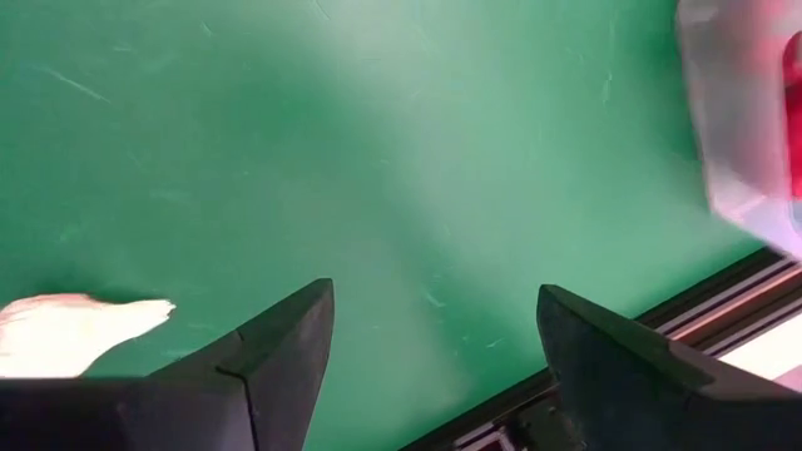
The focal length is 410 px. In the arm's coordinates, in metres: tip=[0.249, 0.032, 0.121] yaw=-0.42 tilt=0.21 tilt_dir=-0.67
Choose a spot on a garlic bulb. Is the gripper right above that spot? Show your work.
Garlic bulb: pixel (59, 327)
Going straight down, the gripper lands at: (374, 170)
Offset right in the image ≈ -0.152 m
Offset up in the image ≈ -0.056 m
Image right, in the arm's axes = (cos(yaw), sin(yaw)) = (cos(-0.42), sin(-0.42)) = (0.913, -0.408)
Image up, in the arm's axes = (-sin(yaw), cos(yaw)) = (0.408, 0.913)
Move = offset right · image right + offset up · image up = -0.152 · (0.913, -0.408) + (-0.056) · (0.408, 0.913) = (-0.162, 0.011) m
New position = tip + move = (0.249, 0.032) + (-0.162, 0.011) = (0.087, 0.043) m
Distance to move = √((-0.162)² + 0.011²) = 0.162 m
Lined up (within 0.02 m)? 0.162 ≥ 0.02, so no
